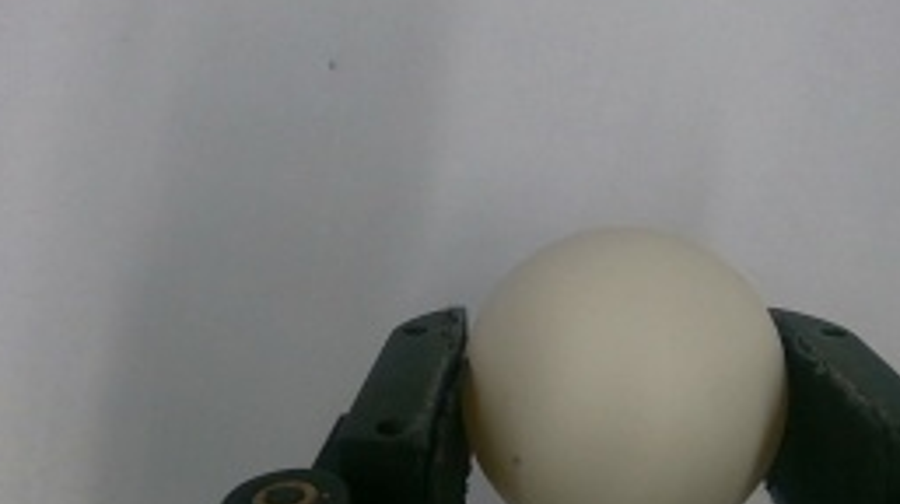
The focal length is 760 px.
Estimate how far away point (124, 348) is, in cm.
15.2
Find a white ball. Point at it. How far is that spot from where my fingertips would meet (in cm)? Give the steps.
Where the fingertips would meet: pixel (614, 373), depth ≈ 11.4 cm
White ball: pixel (625, 393), depth ≈ 7.2 cm
Ahead = object depth - fingertip depth = 7.2 - 11.4 = -4.2 cm
Right of the fingertips ≈ -0.2 cm
Down from the fingertips ≈ -0.1 cm
Distance = √(ahead² + right² + down²) = √((-4.2)² + (-0.2)² + (-0.1)²) = 4.2 cm
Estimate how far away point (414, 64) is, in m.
0.147
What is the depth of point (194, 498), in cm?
15.2
